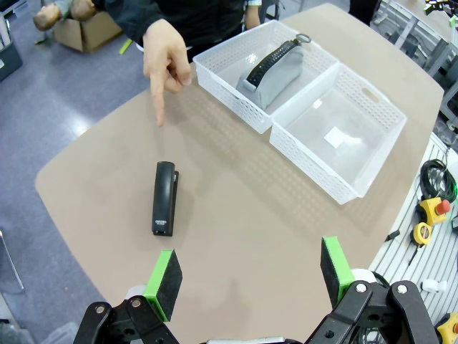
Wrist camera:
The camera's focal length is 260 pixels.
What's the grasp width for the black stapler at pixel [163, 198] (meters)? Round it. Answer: 0.04m
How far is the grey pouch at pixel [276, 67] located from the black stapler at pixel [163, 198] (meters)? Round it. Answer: 0.36m
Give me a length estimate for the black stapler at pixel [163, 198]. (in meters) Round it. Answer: 0.12m
